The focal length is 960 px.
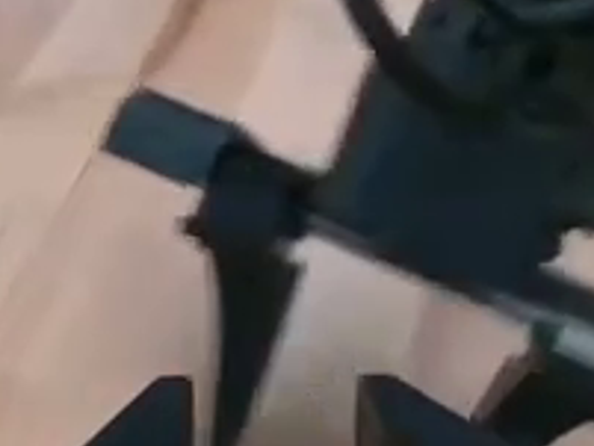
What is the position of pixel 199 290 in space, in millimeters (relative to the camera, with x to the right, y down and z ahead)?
(-34, 24, 329)

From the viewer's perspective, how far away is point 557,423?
0.24m

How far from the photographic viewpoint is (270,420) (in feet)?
0.97

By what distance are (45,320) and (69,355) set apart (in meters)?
0.02

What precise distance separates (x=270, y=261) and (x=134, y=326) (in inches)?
2.92

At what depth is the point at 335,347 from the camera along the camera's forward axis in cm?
32.3

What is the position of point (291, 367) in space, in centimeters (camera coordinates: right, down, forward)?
(-0.3, 4.7, 31.3)

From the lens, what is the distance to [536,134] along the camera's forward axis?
21.9cm

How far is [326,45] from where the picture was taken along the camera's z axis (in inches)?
17.89

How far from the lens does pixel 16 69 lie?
39.8 cm

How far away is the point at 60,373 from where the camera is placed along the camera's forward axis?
0.960ft

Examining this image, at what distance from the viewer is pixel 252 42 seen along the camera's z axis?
1.462ft

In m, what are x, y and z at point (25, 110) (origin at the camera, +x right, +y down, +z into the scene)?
(-0.110, -0.045, 0.380)

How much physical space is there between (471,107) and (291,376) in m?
0.13

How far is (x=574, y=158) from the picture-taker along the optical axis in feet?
0.73

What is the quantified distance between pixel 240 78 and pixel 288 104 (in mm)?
25
